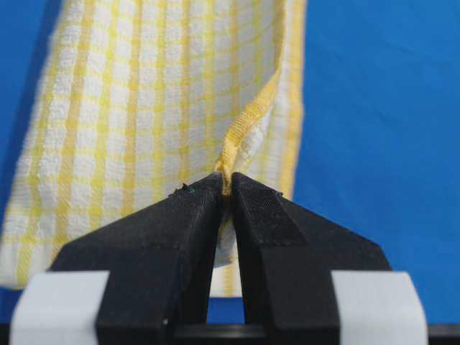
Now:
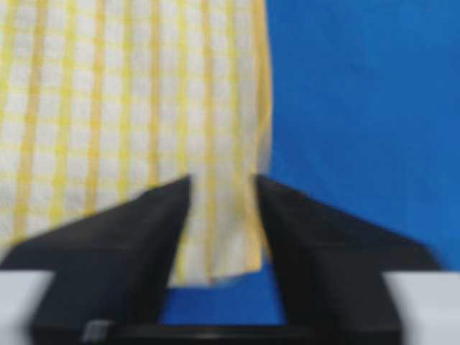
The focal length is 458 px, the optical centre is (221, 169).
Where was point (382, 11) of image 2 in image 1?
[405, 63]
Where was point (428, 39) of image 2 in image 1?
[446, 90]
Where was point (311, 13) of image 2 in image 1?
[342, 61]
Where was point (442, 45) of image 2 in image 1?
[459, 96]
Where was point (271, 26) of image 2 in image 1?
[306, 70]
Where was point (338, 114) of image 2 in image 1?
[366, 151]
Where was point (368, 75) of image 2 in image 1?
[393, 118]
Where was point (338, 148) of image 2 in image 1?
[367, 182]
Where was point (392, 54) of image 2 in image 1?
[414, 102]
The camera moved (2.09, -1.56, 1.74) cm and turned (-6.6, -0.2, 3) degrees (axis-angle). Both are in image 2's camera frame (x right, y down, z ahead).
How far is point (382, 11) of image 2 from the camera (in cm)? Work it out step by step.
Same point in image 1: (405, 63)
Lens distortion: small
Corrected for the turn = (405, 63) rotated by (6.6, 0.2, -3) degrees = (406, -5)
Shift in x = 406 - 382 = 24 px
Pixels from centre = 406 - 221 = 185 px
Depth = (focal length * move right - pixels from centre * move ahead) / shift = (458 * 2.09 - 185 * 1.74) / 24 = (957.22 - 321.9) / 24 = 635.32 / 24 = 26.5 cm
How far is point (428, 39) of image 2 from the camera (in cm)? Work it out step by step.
Same point in image 1: (446, 90)
Lens distortion: small
Corrected for the turn = (446, 90) rotated by (6.6, 0.2, -3) degrees = (449, 22)
Shift in x = 449 - 428 = 21 px
Pixels from centre = 449 - 221 = 228 px
Depth = (focal length * move right - pixels from centre * move ahead) / shift = (458 * 2.09 - 228 * 1.74) / 21 = (957.22 - 396.72) / 21 = 560.5 / 21 = 26.7 cm
